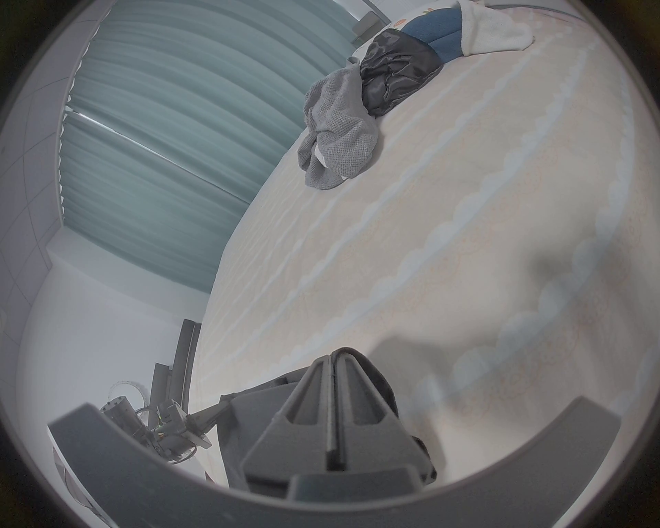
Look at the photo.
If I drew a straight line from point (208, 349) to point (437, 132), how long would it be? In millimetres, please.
819
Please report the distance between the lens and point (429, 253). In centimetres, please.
11.4
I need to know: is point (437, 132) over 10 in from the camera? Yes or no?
no
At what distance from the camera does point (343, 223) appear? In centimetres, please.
20.4
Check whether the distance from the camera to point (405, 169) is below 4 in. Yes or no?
no
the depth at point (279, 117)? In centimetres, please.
104.6
